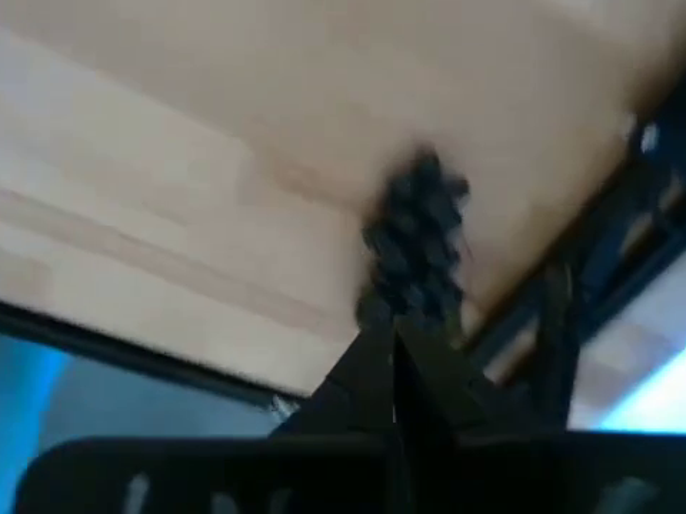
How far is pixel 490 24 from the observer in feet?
0.780

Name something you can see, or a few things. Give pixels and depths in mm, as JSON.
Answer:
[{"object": "blurred dark grapes", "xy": [416, 234], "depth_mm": 273}]

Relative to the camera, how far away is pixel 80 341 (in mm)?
347

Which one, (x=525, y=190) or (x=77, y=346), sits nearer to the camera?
(x=525, y=190)

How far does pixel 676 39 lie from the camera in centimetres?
24.2

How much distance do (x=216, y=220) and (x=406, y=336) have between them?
22.9 centimetres

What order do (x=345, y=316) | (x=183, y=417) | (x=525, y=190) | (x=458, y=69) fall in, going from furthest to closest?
(x=183, y=417) > (x=345, y=316) > (x=525, y=190) > (x=458, y=69)

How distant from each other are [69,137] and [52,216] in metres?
0.058

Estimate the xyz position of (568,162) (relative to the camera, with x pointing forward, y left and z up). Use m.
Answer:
(0.278, -0.136, 0.058)

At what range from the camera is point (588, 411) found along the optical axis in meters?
0.377

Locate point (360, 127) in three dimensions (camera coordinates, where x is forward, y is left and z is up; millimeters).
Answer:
(266, -10, 74)

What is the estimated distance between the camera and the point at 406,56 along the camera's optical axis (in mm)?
246

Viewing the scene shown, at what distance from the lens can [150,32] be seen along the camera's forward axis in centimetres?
23.8

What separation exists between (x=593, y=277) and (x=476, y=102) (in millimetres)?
138

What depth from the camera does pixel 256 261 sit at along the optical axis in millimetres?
314

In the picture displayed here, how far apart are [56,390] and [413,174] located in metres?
0.333

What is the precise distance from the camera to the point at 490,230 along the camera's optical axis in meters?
0.303

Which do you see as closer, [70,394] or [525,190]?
[525,190]
